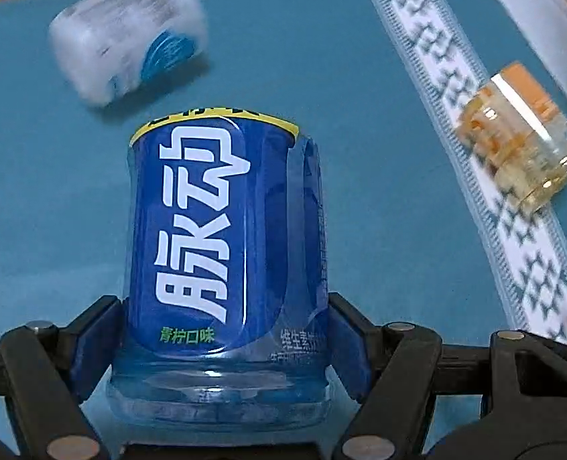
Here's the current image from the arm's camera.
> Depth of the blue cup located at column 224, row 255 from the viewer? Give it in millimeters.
124 millimeters.
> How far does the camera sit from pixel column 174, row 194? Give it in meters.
0.127 meters.
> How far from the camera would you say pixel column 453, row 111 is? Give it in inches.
12.9 inches.
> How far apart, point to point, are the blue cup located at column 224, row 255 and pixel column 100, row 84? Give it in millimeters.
165 millimeters.
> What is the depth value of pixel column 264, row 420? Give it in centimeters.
12.1 centimeters.
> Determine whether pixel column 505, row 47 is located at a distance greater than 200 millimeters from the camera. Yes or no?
Yes.
